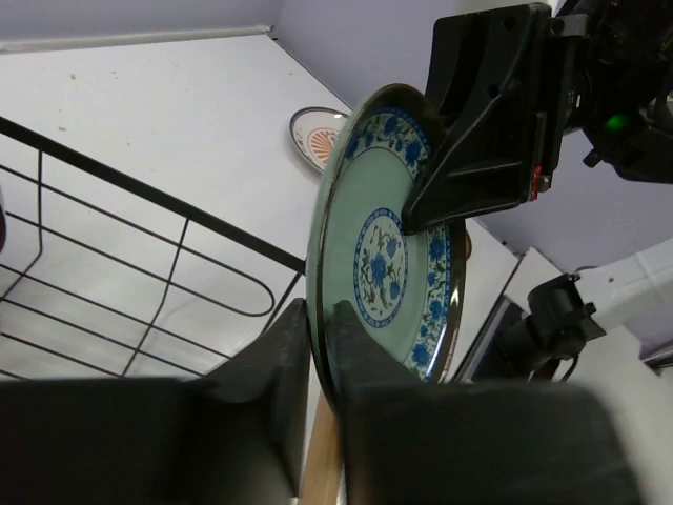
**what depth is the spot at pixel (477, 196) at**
8.9 inches.

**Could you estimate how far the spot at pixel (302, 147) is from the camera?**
26.2 inches.

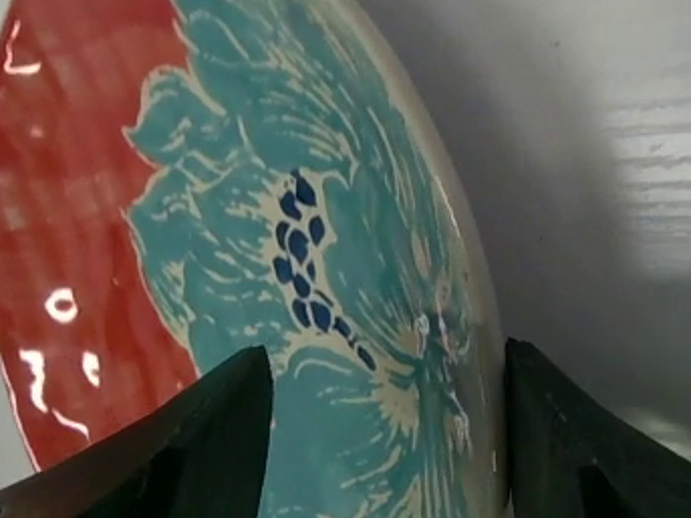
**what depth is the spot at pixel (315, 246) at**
7.1 inches.

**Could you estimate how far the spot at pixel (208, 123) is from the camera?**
7.9 inches.

